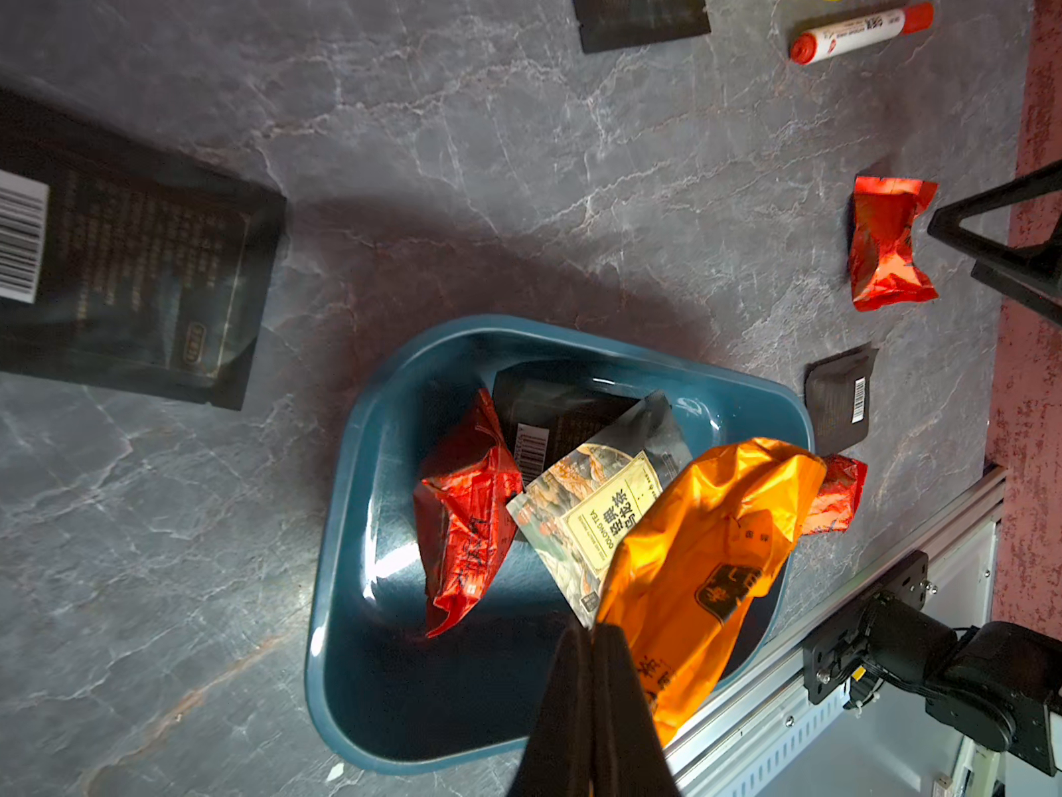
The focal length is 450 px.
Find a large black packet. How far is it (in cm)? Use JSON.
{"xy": [111, 275], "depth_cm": 15.2}
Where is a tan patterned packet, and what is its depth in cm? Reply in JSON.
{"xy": [590, 515], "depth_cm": 20.0}
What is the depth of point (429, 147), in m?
0.194
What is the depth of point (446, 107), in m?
0.194
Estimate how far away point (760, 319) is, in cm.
31.5
